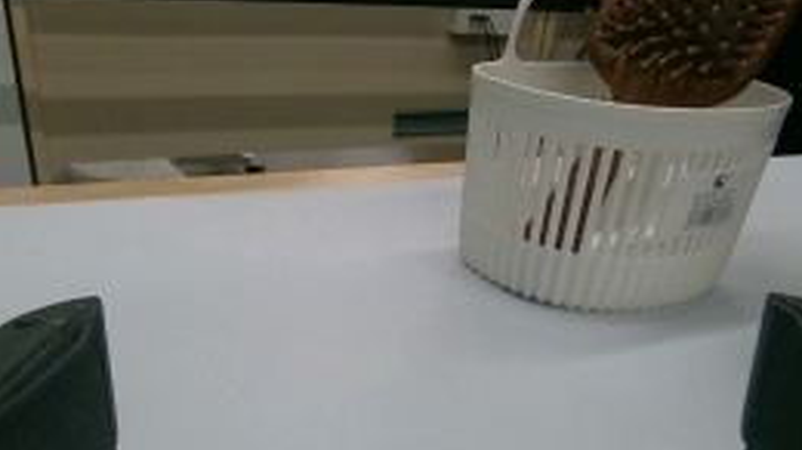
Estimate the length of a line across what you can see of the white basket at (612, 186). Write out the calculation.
Actual size ≈ 13.4 cm
Edge pixels: (466, 159), (745, 210)
Apparent size = √((745 - 466)² + (210 - 159)²) = 284 px
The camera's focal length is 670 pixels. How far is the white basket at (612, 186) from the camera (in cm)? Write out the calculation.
Depth = focal length · actual size / apparent size = 670 · 13.4 / 284 = 31.6 cm
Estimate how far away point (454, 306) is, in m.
0.322
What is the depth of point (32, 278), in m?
0.320
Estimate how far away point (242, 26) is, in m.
1.371
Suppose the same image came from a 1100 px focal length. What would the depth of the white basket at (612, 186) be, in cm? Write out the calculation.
Depth = focal length · actual size / apparent size = 1100 · 13.4 / 284 = 51.9 cm
